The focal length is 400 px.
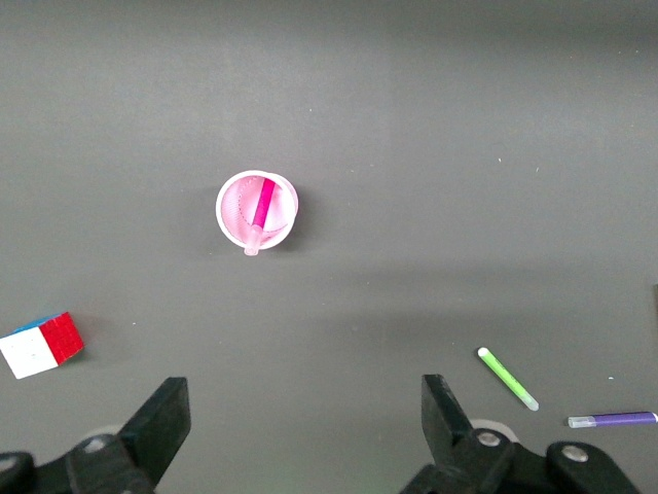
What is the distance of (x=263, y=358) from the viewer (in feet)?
1.95

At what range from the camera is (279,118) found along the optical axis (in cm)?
52.6

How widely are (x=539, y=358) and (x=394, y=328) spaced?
227mm

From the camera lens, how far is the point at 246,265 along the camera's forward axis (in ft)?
1.86

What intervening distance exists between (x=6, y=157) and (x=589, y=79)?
784mm

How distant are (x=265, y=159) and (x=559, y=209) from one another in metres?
0.41

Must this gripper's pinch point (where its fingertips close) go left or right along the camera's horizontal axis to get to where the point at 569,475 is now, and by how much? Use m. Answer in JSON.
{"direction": "right", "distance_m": 0.064}

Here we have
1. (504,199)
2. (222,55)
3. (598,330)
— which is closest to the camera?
(222,55)

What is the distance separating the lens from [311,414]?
2.013 ft

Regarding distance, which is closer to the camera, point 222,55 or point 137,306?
point 222,55

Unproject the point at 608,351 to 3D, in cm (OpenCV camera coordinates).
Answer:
(41.8, 15.1, 59.7)

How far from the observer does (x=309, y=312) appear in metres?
0.58

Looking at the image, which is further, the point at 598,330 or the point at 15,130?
the point at 598,330

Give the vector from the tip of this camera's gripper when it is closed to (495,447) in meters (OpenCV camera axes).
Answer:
(0.052, -0.012, -0.063)

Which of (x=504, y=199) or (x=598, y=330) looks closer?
(x=504, y=199)

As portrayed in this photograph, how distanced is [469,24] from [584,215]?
0.997ft

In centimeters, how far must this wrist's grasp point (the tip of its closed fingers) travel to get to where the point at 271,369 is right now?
45.6

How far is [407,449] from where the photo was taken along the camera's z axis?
0.63 m

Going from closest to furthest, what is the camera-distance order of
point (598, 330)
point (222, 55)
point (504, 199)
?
point (222, 55) → point (504, 199) → point (598, 330)

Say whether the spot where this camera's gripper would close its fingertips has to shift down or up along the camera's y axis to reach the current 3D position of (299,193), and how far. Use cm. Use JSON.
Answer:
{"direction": "up", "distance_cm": 14.1}

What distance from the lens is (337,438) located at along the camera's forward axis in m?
0.62

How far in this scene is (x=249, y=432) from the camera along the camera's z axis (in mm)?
619

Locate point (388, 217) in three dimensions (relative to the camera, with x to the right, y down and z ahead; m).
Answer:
(0.077, -0.047, 0.554)

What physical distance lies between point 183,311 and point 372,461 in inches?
14.88

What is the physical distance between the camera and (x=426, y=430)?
0.14 metres

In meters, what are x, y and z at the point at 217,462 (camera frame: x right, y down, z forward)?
(-0.183, 0.336, 0.629)

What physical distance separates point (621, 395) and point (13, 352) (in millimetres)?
880
